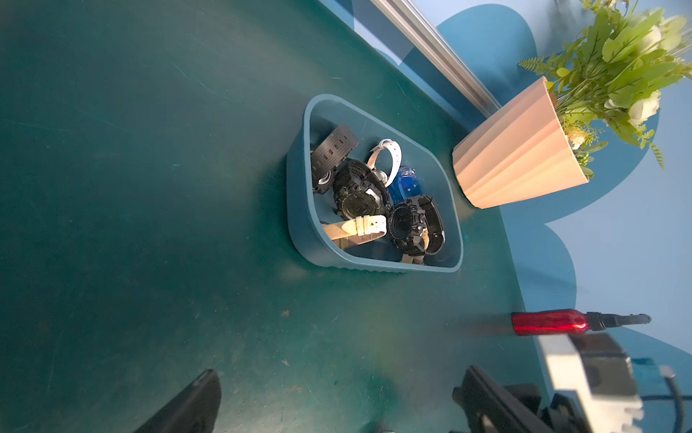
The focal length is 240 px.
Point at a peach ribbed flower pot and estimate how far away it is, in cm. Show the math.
Pixel: (515, 161)
Opposite edges: (494, 113), (530, 198)
Size in the image = sqrt((530 - 494)^2 + (198 - 113)^2) = 92 px
Actual size ≈ 17.0 cm
Depth = focal length * actual size / size in the image = 240 * 17.0 / 92 = 44.3 cm
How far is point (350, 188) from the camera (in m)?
0.255
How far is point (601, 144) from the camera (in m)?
0.440
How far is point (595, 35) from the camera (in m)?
0.388
